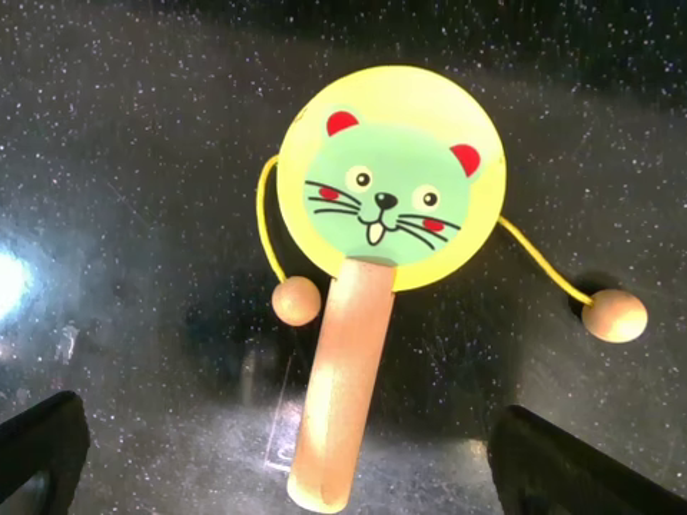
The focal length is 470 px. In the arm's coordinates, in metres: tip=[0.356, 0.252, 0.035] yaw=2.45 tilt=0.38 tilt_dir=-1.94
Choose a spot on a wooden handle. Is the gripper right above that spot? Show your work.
Wooden handle: pixel (342, 386)
Going straight down, the gripper lands at: (300, 389)
Gap right in the picture ≈ 0.009 m
Gap up in the picture ≈ 0.003 m
Picture right, in the arm's axes = (cos(yaw), sin(yaw)) = (cos(2.45), sin(2.45)) = (-0.770, 0.638)
Picture up, in the arm's axes = (-sin(yaw), cos(yaw)) = (-0.638, -0.770)
Move = gap right × picture right + gap up × picture up = 0.009 × (-0.770, 0.638) + 0.003 × (-0.638, -0.770) = (-0.009, 0.003) m
New position = tip + move = (0.356, 0.252) + (-0.009, 0.003) = (0.347, 0.255) m
Length of the move = √((-0.009)² + 0.003²) = 0.009 m
Lined up (within 0.02 m)? 0.009 < 0.02, so yes
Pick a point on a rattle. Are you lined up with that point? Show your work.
Rattle: pixel (388, 272)
Going straight down, the gripper lands at: (300, 389)
Gap right in the picture ≈ 0.019 m
Gap up in the picture ≈ 0.027 m
Picture right, in the arm's axes = (cos(yaw), sin(yaw)) = (cos(2.45), sin(2.45)) = (-0.770, 0.638)
Picture up, in the arm's axes = (-sin(yaw), cos(yaw)) = (-0.638, -0.770)
Move = gap right × picture right + gap up × picture up = 0.019 × (-0.770, 0.638) + 0.027 × (-0.638, -0.770) = (-0.032, -0.009) m
New position = tip + move = (0.356, 0.252) + (-0.032, -0.009) = (0.324, 0.243) m
Length of the move = √((-0.032)² + (-0.009)²) = 0.033 m
Lined up (within 0.02 m)? 0.033 ≥ 0.02, so no
